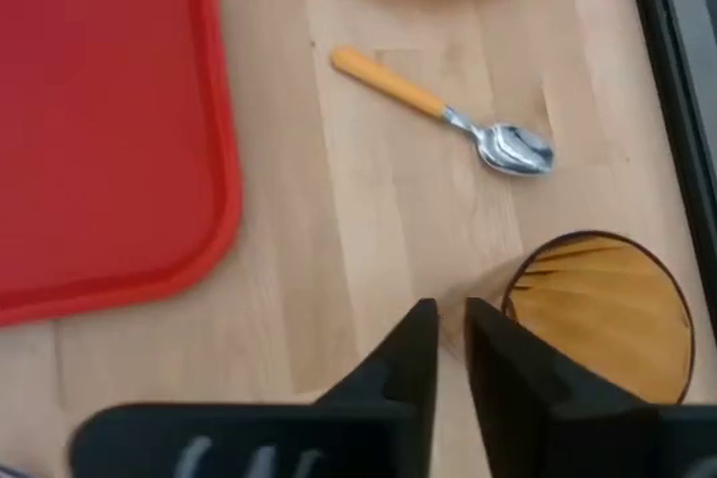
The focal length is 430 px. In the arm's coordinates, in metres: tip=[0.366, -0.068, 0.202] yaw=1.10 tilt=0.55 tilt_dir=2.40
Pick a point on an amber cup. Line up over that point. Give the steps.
Amber cup: at (604, 312)
Going straight down, the gripper lands at: (374, 315)
Error right in the image ≈ 0.095 m
Error up in the image ≈ 0.001 m
Image right, in the arm's axes = (cos(yaw), sin(yaw)) = (cos(1.10), sin(1.10)) = (0.454, 0.891)
Image up, in the arm's axes = (-sin(yaw), cos(yaw)) = (-0.891, 0.454)
Move = error right × image right + error up × image up = 0.095 × (0.454, 0.891) + 0.001 × (-0.891, 0.454) = (0.042, 0.085) m
Goal = tip + move = (0.366, -0.068) + (0.042, 0.085) = (0.408, 0.017) m
Distance to move = √(0.042² + 0.085²) = 0.095 m
Lined up before the move (within 0.02 m)? 0.095 ≥ 0.02, so no
